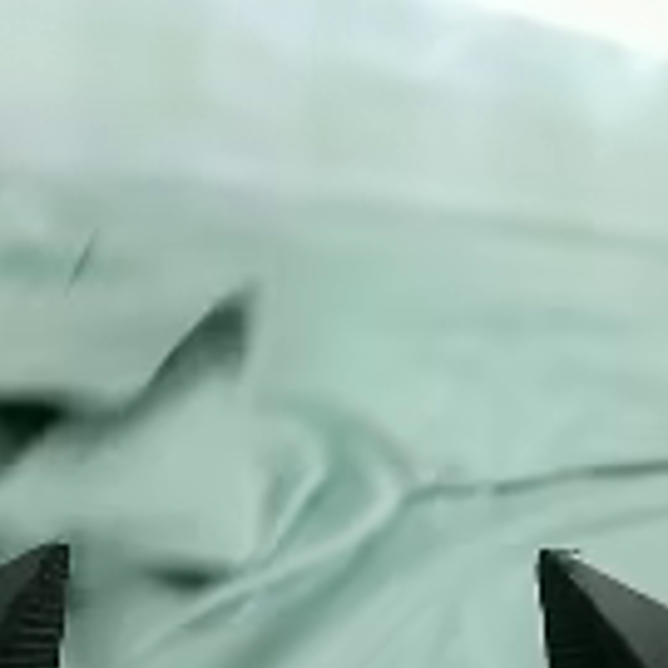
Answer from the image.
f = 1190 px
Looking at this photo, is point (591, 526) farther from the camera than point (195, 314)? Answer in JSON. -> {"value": true}
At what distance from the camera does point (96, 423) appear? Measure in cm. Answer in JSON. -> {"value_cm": 34}
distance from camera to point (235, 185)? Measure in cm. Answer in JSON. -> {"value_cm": 37}
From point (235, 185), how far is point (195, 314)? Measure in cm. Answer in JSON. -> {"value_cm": 4}
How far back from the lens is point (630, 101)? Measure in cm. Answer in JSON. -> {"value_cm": 44}
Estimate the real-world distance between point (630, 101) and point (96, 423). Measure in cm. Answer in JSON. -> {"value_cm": 23}
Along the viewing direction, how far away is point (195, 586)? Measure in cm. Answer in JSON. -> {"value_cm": 35}
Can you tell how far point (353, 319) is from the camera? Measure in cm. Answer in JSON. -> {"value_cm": 38}
